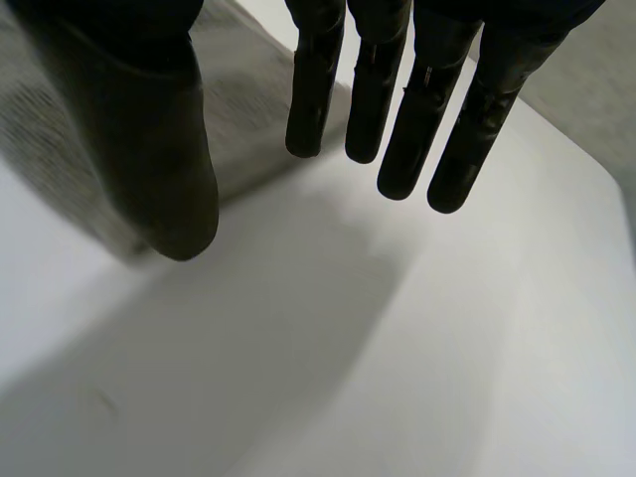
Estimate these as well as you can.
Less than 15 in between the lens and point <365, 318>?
yes
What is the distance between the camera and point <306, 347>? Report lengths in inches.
6.2 in
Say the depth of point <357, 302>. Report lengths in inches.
7.2 in
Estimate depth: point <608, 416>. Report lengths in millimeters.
231 mm
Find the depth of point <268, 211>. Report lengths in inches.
7.3 in
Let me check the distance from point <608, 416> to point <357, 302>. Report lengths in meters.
0.180 m
